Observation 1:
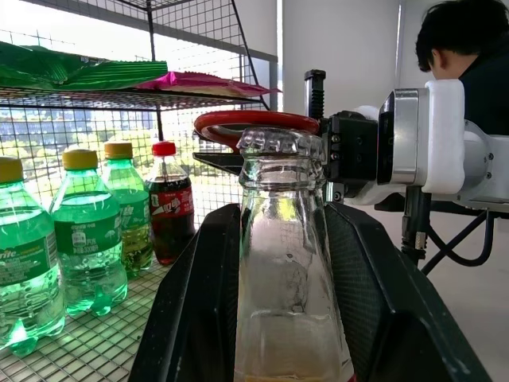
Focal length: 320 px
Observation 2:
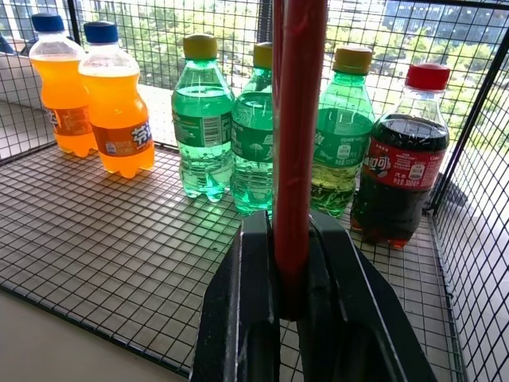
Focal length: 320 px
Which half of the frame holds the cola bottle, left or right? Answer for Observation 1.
Left.
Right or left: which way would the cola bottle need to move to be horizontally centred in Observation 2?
Left.
